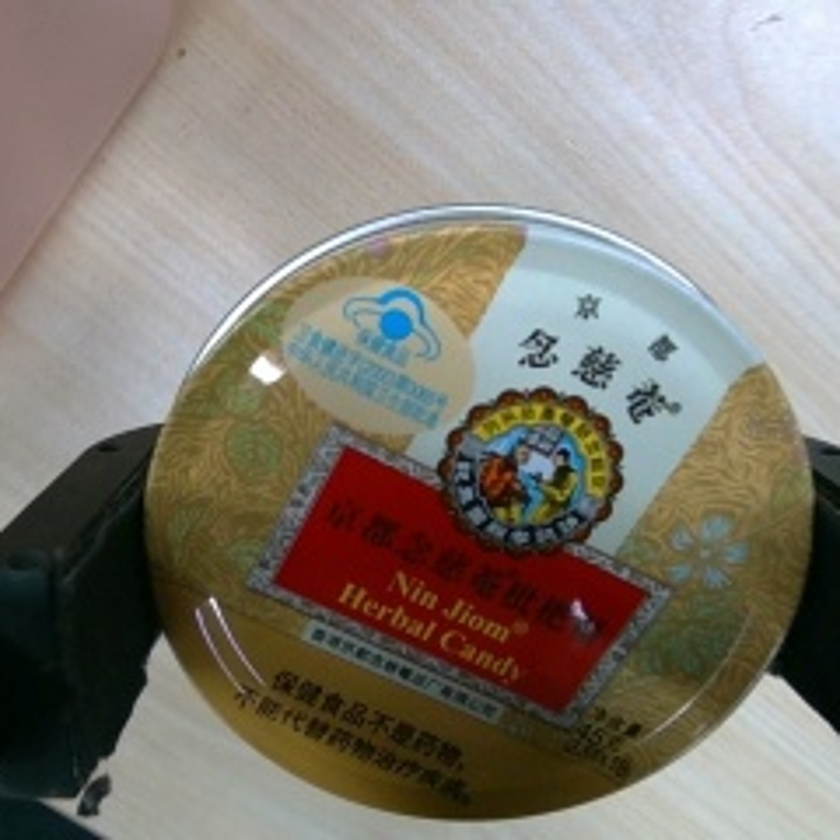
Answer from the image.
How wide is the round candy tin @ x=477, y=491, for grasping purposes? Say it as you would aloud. fifty-nine millimetres
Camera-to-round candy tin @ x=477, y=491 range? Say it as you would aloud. sixty-seven millimetres
